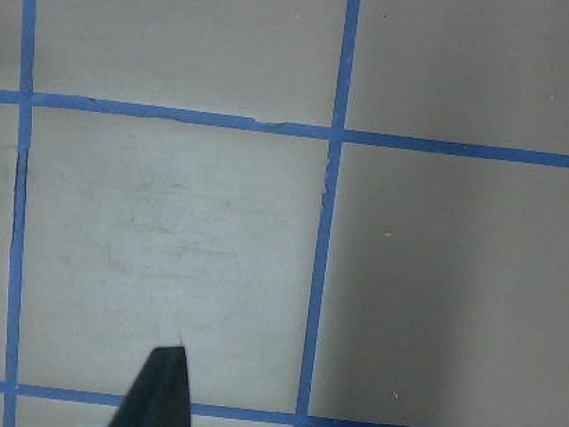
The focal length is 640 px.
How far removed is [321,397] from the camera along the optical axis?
1.689 feet

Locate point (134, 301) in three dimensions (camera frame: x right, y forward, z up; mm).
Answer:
(-117, 514, -70)

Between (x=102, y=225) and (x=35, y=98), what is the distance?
4.26 inches

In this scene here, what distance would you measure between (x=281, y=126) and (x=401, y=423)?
0.843 feet

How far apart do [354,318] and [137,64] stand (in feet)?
0.84

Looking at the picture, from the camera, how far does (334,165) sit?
0.49 meters

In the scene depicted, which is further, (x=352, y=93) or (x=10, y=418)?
(x=10, y=418)

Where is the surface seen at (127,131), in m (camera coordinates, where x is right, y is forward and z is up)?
(-0.119, 0.498, 0.062)

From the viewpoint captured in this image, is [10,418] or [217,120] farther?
[10,418]

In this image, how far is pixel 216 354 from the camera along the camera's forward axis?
51.5 centimetres

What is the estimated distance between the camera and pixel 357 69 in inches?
18.93

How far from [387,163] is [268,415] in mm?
223

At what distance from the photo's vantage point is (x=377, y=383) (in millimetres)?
512

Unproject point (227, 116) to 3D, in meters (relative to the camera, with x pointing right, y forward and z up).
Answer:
(-0.043, 0.490, 0.074)

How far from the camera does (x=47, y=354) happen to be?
522 millimetres

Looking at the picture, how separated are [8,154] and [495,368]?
417 millimetres

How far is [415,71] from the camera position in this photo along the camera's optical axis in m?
0.48

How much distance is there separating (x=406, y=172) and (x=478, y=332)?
142mm

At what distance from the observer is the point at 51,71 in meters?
0.49

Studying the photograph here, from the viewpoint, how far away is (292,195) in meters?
0.50

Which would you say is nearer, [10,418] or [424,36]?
[424,36]
